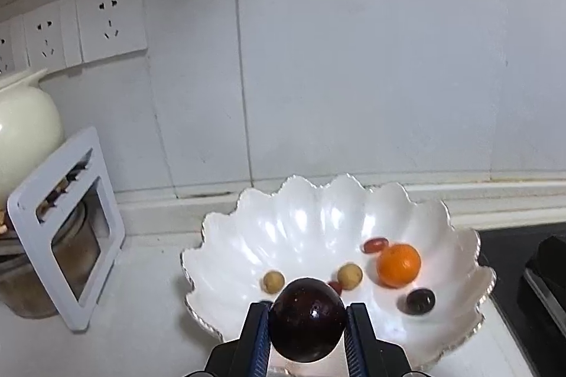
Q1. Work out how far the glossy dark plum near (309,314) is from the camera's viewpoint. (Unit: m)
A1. I'd say 0.111 metres.

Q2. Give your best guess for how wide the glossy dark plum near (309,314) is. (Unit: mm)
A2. About 25 millimetres, judging by the image.

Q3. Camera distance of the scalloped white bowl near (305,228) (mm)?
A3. It's about 429 millimetres away.

